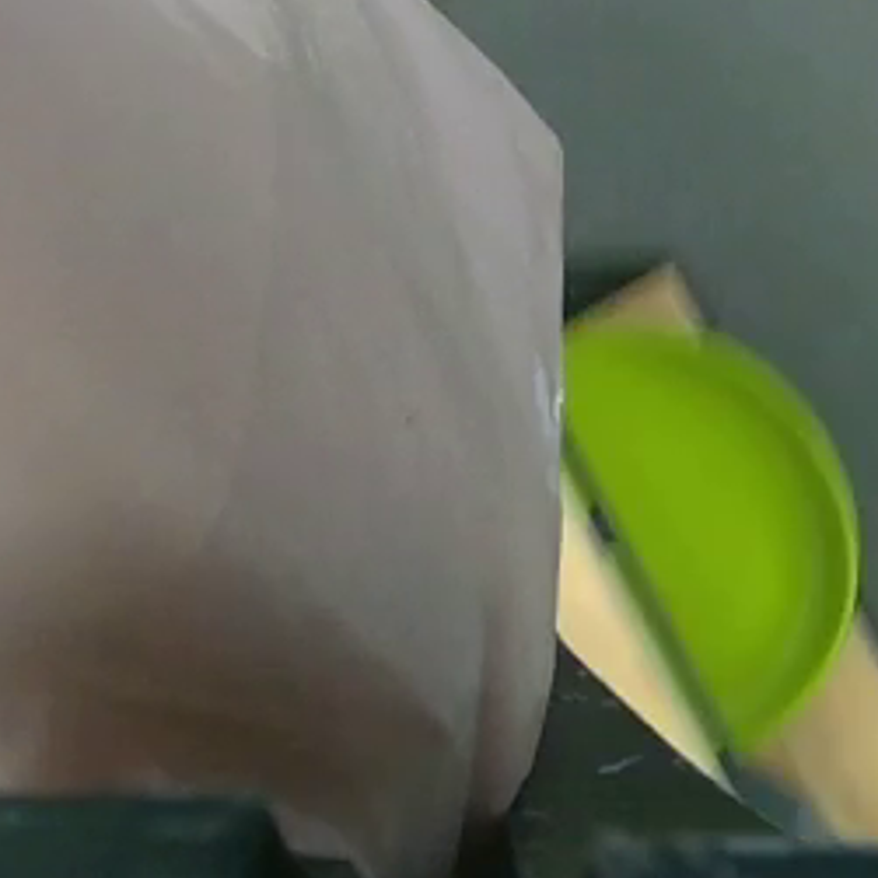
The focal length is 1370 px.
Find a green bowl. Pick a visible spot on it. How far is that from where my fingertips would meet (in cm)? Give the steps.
Where the fingertips would meet: at (446, 566), depth ≈ 14.9 cm
Green bowl: at (711, 473), depth ≈ 46.5 cm
Forward = object depth - fingertip depth = 46.5 - 14.9 = 31.6 cm
Right of the fingertips ≈ 9.2 cm
Down from the fingertips ≈ 0.9 cm
Straight-line distance = sqrt(forward^2 + right^2 + down^2) = sqrt(31.6^2 + 9.2^2 + 0.9^2) = 32.9 cm
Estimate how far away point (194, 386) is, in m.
0.076
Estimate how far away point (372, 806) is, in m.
0.076
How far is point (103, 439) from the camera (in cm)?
7.4
